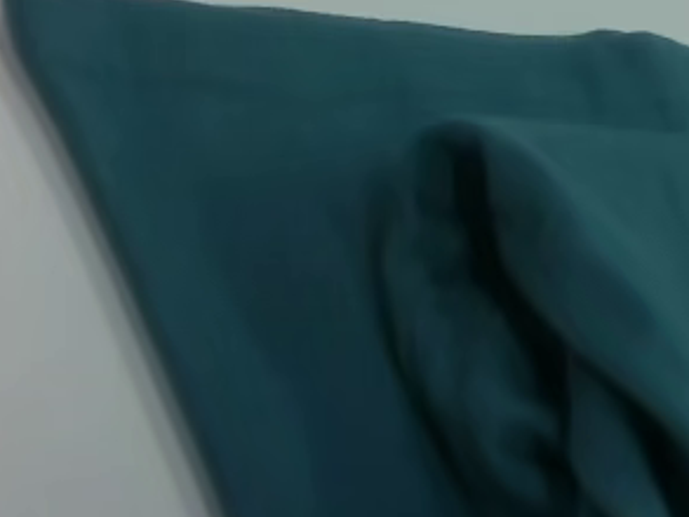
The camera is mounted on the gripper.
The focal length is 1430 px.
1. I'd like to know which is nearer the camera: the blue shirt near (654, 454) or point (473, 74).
the blue shirt near (654, 454)
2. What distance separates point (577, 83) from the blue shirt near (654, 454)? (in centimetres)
~12.7 cm
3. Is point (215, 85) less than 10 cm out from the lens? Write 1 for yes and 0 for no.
0
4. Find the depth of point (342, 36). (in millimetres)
~316 mm
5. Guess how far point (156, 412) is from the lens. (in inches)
~9.3 in
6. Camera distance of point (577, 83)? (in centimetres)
~35.8 cm
